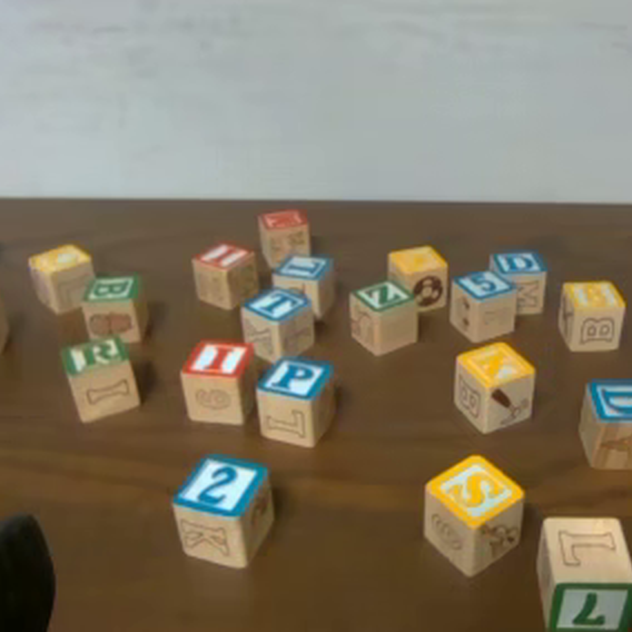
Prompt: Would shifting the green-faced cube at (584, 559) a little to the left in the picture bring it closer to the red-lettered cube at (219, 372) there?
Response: Yes

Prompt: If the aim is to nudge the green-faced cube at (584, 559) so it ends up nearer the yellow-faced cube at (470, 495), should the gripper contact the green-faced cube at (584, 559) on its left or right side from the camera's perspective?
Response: Right

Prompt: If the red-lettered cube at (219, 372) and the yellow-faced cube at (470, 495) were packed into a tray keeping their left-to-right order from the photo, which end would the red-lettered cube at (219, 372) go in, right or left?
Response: Left

